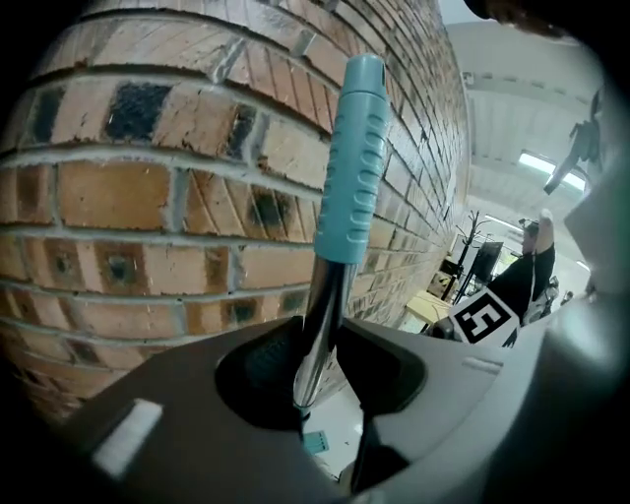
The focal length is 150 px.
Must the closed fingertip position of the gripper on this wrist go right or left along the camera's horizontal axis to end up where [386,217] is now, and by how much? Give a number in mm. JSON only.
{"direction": "right", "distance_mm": 130}

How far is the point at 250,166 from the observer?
11.0 cm

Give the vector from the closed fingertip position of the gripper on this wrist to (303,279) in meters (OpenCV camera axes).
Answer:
(-0.026, -0.010, 0.091)

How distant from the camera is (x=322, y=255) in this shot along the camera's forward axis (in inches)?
2.73

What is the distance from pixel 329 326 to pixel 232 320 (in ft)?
0.454

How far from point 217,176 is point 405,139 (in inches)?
12.63

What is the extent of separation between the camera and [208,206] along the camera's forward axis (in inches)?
4.01

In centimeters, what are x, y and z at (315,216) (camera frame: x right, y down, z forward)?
(-0.2, -3.7, 17.2)

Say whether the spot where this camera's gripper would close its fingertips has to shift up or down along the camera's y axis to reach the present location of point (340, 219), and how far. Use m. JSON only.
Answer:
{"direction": "up", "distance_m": 0.066}

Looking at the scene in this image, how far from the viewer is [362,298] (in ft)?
1.184

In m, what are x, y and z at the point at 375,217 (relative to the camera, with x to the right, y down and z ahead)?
(0.105, -0.055, 0.254)

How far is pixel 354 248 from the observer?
6.5 centimetres

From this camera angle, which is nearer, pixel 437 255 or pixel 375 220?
pixel 375 220

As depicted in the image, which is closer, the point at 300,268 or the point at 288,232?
the point at 288,232

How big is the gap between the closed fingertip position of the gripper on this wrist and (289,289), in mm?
94

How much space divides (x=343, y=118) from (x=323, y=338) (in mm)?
118

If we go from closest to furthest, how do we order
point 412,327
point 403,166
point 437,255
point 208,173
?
point 208,173 → point 403,166 → point 437,255 → point 412,327

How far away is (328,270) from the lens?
70mm

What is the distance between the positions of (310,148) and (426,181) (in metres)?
0.420

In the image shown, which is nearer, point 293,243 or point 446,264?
point 293,243

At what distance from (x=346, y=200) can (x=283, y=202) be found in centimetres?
9.6

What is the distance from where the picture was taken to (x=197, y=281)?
11.6cm

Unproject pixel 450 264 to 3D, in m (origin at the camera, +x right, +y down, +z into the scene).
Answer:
(2.422, 0.300, 2.157)

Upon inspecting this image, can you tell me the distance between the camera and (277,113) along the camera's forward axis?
10.2cm

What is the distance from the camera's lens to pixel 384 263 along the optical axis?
35.7cm

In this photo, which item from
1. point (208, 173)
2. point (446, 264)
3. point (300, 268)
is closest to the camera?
point (208, 173)

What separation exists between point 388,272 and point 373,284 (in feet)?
0.246
